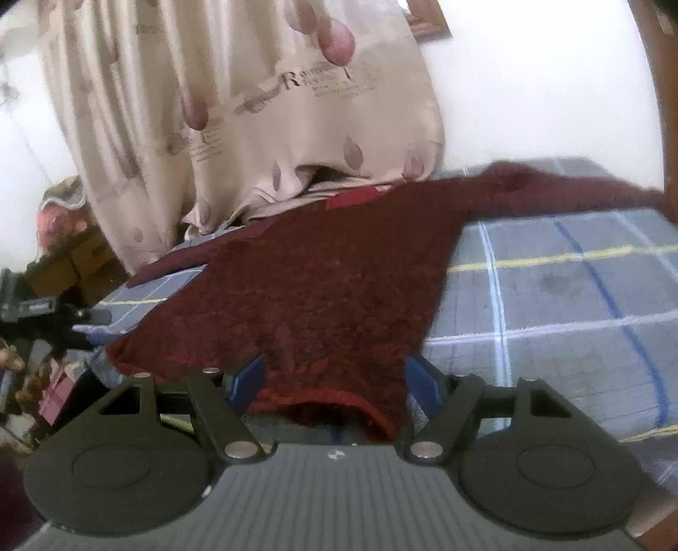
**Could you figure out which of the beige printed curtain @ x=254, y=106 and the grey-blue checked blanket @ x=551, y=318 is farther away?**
the beige printed curtain

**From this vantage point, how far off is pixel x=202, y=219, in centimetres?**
84.0 centimetres

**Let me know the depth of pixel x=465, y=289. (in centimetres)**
28.7 centimetres

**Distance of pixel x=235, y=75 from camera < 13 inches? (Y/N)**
N

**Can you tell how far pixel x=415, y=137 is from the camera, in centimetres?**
65.7 centimetres

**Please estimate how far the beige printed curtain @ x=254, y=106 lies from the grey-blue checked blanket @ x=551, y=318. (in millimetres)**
845 millimetres

